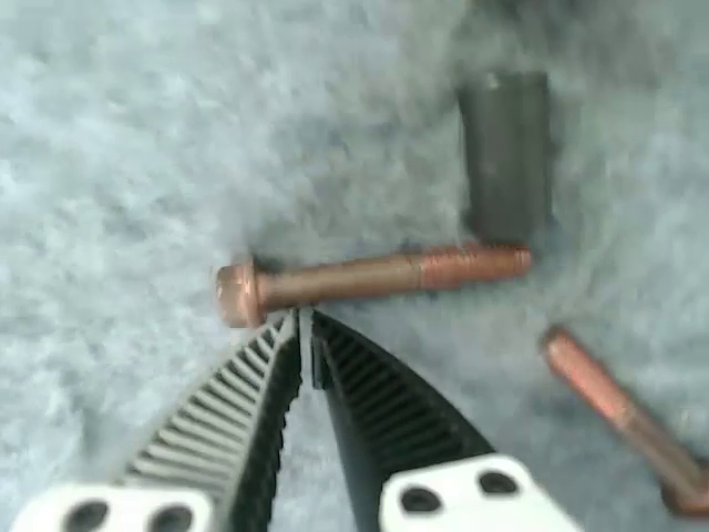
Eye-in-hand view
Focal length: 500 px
**how far is the copper bolt at pixel (371, 278) from the loose black sleeve at pixel (506, 155) in real life
Options: 4 centimeters | 2 centimeters**
4 centimeters

**Which object has the greater depth, the point at (473, 365) or the loose black sleeve at pixel (506, 155)?
Options: the loose black sleeve at pixel (506, 155) | the point at (473, 365)**
the point at (473, 365)

**how far the point at (311, 96) from the point at (616, 488)
Options: 15 centimeters | 23 centimeters**
15 centimeters

**What's the depth of the point at (612, 243) in this frame?
Options: 13 centimeters | 6 centimeters | 27 centimeters**
13 centimeters

**The copper bolt at pixel (371, 278) — depth?
Options: 6 centimeters | 27 centimeters | 13 centimeters | 3 centimeters**
13 centimeters

**Quick one: depth of the point at (311, 96)?
Options: 6 centimeters | 3 centimeters | 12 centimeters**
12 centimeters

